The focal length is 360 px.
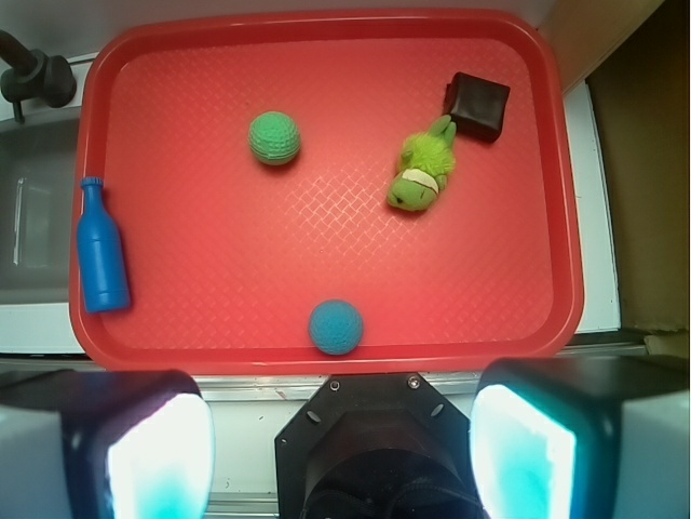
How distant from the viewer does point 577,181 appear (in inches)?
12.07

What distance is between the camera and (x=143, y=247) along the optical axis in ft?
0.992

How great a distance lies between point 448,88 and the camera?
30.6cm

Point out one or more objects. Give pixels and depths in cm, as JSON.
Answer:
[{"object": "green plush toy", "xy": [421, 174], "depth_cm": 26.8}, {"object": "black block", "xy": [477, 105], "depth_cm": 28.8}, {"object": "blue ball", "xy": [336, 328], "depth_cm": 26.1}, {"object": "pale green dimpled ball", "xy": [275, 140], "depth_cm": 28.1}, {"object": "blue plastic bottle", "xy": [103, 249], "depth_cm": 27.8}, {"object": "red tray", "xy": [325, 30], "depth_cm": 31.4}]

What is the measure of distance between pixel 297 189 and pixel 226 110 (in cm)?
9.8

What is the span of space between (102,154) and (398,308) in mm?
295

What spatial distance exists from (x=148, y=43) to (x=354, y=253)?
0.274 meters

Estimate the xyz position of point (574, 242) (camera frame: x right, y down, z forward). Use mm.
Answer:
(202, -18, 282)

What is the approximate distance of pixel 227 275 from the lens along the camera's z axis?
0.300 metres

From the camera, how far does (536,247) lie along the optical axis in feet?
0.985

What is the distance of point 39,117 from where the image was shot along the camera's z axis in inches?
12.90

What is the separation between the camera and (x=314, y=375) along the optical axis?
0.295 meters

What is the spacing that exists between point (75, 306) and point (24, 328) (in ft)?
0.272

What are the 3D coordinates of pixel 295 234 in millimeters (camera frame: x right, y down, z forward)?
(-28, -26, 303)

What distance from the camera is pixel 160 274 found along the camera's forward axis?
300mm
